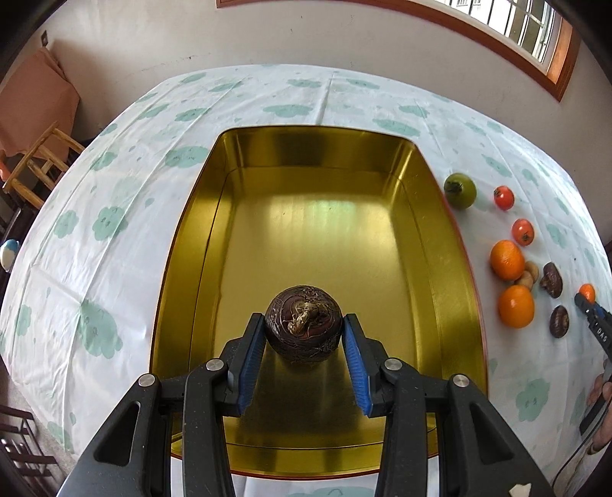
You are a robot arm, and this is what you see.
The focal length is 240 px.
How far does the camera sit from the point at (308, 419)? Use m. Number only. 0.121
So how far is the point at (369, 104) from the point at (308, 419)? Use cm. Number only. 41.1
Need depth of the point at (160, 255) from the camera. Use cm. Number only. 17.0
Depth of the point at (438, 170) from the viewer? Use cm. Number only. 23.6
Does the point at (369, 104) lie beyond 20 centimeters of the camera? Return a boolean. true
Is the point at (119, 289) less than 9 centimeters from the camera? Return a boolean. false
